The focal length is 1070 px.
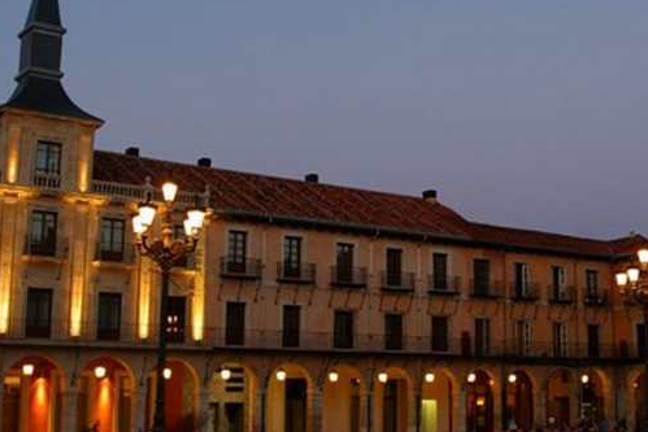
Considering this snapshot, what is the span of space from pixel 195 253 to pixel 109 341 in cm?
458

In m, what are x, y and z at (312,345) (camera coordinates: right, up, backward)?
(-0.43, -5.13, -42.65)

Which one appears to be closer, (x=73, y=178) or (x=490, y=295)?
(x=73, y=178)

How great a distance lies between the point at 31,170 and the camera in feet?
126

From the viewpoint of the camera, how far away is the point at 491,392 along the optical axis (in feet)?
161

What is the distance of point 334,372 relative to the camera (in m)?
43.1

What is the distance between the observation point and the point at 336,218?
4480cm

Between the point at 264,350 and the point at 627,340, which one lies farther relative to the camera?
the point at 627,340

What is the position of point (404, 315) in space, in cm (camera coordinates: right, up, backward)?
(345, -427, -4550)

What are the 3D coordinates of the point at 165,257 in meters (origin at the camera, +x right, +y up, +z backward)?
(-3.03, -0.80, -21.09)

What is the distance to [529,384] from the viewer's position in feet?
166

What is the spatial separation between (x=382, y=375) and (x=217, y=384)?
6.64 metres

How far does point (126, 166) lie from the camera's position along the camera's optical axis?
42864 mm

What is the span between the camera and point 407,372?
44705 millimetres

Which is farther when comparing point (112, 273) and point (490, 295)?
point (490, 295)

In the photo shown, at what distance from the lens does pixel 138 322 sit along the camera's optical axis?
3944 cm

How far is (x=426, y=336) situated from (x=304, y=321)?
234 inches

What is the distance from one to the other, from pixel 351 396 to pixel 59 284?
13.3m

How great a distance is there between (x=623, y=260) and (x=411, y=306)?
42.2ft

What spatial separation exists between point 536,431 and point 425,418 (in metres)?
5.57

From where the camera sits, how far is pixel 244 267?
41.9m
